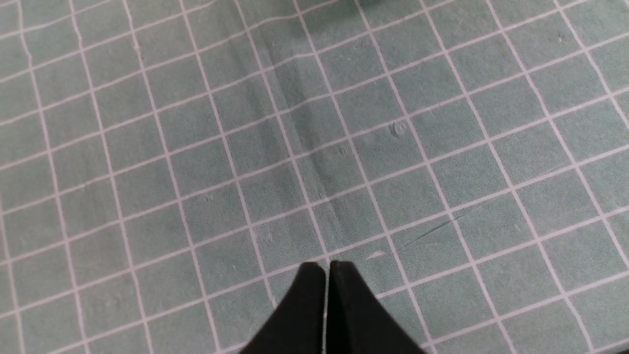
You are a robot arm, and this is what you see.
Seen from the camera, the spot at pixel (390, 140) lies at a depth of 0.34 m.
Of the spot at pixel (538, 334) and the spot at pixel (32, 227), the camera is closer to the spot at pixel (538, 334).
From the viewpoint of this photo, the spot at pixel (505, 97) is 0.34 m away.
